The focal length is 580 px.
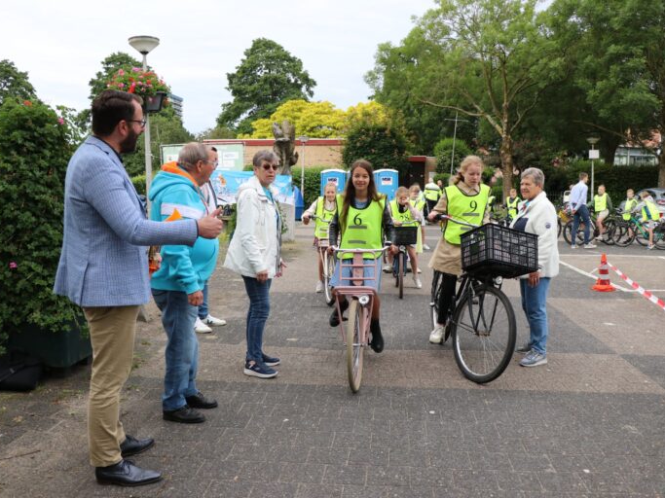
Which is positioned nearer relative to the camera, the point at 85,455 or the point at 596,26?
the point at 85,455

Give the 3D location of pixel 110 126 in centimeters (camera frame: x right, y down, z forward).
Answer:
(-114, -63, 299)

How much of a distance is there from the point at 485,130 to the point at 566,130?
615 centimetres

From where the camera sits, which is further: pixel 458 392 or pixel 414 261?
pixel 414 261

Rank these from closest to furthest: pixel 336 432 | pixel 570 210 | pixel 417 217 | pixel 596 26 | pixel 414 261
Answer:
pixel 336 432
pixel 417 217
pixel 414 261
pixel 570 210
pixel 596 26

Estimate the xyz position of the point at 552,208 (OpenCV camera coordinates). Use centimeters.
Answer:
(196, -36, 511)

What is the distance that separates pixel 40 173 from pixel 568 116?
33.4 metres

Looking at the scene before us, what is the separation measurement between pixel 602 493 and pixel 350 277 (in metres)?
2.34

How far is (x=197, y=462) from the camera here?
10.9 ft

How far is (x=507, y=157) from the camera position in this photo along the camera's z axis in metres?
34.6

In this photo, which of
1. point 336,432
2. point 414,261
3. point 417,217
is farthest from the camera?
point 414,261

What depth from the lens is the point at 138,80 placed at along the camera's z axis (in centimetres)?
830

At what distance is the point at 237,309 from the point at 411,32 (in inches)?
1291

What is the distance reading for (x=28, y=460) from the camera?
3347 millimetres

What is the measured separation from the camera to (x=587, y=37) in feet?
97.3

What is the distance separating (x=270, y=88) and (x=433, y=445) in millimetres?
61158

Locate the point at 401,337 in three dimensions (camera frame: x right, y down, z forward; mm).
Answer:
(739, 952, 6174)

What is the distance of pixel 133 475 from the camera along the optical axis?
3.08 metres

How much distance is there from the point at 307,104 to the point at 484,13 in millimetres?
22881

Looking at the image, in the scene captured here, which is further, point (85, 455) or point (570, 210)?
point (570, 210)

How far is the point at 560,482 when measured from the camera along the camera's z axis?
3.10 metres

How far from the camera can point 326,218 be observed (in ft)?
29.3

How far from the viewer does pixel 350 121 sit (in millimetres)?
36734
